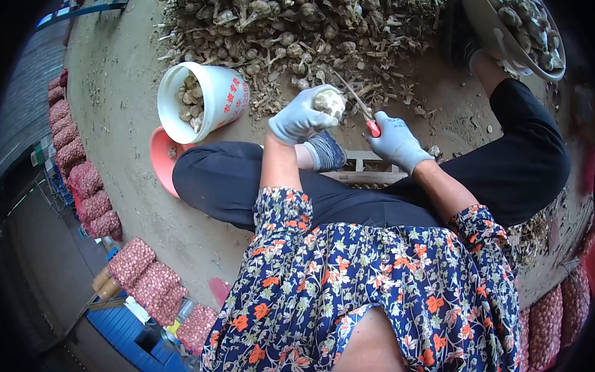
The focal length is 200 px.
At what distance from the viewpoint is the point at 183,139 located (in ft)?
1.841

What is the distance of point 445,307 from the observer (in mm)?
142

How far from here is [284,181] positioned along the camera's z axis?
0.351 metres

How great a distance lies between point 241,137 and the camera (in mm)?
727

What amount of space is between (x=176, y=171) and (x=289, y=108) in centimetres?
27.4

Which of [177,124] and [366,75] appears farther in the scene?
[177,124]

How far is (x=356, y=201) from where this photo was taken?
35.1 cm

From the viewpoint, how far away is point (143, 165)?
1145mm

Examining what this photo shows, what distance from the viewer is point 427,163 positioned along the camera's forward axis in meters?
0.279

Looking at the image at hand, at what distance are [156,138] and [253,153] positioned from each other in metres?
0.744

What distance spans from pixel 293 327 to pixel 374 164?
561 mm

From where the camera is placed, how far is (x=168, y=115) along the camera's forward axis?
0.569 m

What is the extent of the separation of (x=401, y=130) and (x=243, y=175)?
0.303 metres

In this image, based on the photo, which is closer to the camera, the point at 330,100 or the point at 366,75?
the point at 330,100

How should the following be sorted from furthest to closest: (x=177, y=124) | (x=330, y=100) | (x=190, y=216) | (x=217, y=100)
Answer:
(x=190, y=216) > (x=177, y=124) > (x=217, y=100) > (x=330, y=100)

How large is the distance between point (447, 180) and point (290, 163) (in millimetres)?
273

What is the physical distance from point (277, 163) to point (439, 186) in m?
0.274

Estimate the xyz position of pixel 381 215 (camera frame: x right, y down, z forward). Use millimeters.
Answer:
(130, 44, 294)

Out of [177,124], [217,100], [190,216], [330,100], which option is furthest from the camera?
[190,216]

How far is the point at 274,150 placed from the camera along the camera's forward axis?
0.348m

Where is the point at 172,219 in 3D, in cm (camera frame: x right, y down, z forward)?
(-92.2, 23.5, 128.4)

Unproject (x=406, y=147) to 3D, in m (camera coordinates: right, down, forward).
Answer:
(0.179, -0.065, 0.299)
